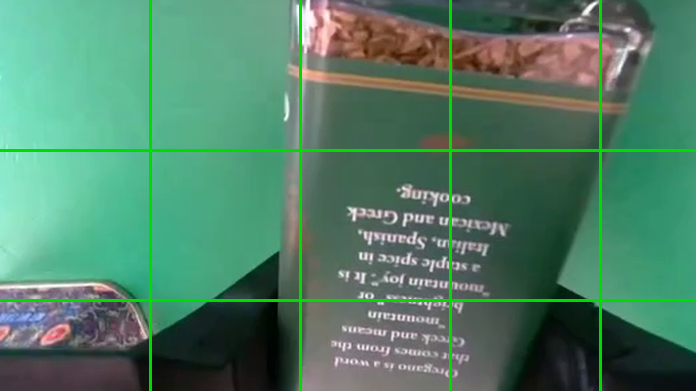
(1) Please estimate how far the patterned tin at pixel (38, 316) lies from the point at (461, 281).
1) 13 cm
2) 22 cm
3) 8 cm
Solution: 1) 13 cm
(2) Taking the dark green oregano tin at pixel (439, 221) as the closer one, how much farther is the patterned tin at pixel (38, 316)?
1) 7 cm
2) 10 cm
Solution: 1) 7 cm
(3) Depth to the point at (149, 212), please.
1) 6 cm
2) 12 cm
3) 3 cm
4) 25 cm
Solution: 2) 12 cm
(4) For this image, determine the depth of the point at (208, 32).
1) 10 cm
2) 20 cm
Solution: 1) 10 cm
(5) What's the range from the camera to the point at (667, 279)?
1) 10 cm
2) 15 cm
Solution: 1) 10 cm
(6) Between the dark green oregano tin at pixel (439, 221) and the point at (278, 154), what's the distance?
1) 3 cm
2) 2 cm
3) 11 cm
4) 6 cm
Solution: 4) 6 cm
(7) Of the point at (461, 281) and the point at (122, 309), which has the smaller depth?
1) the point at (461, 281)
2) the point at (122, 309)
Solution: 1) the point at (461, 281)
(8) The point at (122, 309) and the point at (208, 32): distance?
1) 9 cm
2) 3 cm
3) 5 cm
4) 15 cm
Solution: 1) 9 cm
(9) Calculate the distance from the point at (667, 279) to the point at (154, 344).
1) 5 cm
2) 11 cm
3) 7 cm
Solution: 2) 11 cm
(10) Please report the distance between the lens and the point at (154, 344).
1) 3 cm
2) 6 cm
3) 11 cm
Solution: 2) 6 cm
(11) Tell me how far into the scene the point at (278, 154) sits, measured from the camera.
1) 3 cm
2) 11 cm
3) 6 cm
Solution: 2) 11 cm
